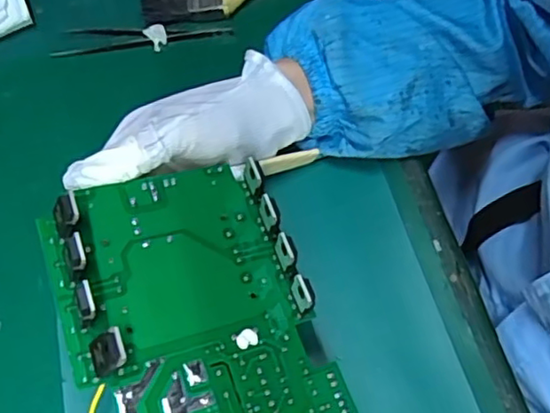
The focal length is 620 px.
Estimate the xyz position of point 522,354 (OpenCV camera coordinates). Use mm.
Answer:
(161, 96, 407)

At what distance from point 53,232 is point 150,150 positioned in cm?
6.2

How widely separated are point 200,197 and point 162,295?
5.8cm

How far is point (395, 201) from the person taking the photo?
0.390m

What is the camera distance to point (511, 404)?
34.1 centimetres

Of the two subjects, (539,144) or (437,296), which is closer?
(437,296)

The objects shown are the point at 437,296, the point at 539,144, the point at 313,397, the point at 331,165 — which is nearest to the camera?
the point at 313,397

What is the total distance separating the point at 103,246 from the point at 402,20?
223 mm

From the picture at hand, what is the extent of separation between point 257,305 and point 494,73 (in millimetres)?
218

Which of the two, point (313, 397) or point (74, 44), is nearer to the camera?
point (313, 397)

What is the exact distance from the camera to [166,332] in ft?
0.933

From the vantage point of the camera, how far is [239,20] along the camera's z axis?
46.0cm

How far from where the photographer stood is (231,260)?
0.312 meters

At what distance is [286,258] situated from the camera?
0.298m

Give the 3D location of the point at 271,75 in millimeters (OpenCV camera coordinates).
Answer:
(-2, -75, 351)

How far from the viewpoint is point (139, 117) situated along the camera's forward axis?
1.117 feet

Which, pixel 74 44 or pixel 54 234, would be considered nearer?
pixel 54 234

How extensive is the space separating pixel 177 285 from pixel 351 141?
149 millimetres

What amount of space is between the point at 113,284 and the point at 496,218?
284mm

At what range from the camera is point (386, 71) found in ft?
1.186

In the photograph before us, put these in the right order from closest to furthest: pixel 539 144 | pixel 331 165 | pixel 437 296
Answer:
1. pixel 437 296
2. pixel 331 165
3. pixel 539 144

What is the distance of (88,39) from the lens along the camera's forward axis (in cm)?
45.1

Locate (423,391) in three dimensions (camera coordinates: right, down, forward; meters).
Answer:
(0.082, 0.101, 0.346)
